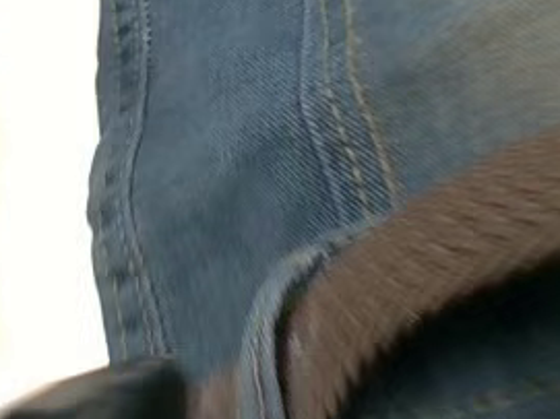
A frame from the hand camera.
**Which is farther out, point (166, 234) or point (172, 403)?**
Point (166, 234).

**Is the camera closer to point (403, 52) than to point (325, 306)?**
No.

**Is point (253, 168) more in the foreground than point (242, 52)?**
Yes.

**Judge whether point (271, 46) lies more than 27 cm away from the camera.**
No.

